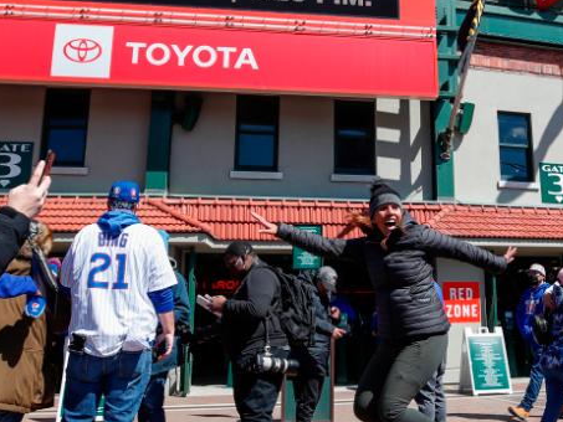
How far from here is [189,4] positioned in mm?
13073

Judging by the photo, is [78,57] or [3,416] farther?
[78,57]

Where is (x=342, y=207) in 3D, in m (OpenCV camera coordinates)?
(1.19, -0.08, 13.15)

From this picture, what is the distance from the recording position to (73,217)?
12.3m

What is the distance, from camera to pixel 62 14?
506 inches

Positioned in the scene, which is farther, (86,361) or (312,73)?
(312,73)

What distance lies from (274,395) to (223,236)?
7171 millimetres

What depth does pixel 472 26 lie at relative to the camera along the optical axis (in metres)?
12.7

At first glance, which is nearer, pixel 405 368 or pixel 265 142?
pixel 405 368

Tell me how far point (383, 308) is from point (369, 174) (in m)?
9.76

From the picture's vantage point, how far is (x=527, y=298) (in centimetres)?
955

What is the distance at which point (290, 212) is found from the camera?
12.9 metres

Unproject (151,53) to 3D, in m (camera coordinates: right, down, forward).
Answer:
(-2.43, -2.97, 12.83)

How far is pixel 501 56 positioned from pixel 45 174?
545 inches

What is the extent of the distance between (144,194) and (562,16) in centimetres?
1018

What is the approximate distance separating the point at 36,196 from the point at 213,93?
461 inches

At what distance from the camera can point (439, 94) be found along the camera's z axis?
44.6ft

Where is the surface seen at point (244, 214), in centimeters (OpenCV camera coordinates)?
(-68, 3, 1293)

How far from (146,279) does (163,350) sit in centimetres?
73

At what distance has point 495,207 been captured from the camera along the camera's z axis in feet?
45.1

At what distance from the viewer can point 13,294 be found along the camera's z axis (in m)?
4.49
